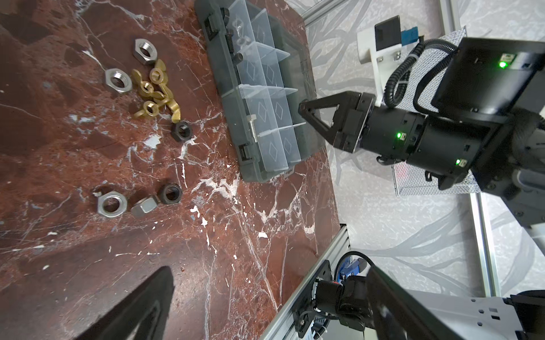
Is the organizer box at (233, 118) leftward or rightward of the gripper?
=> left
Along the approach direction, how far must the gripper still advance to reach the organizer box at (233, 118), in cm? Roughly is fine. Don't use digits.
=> twenty-six centimetres
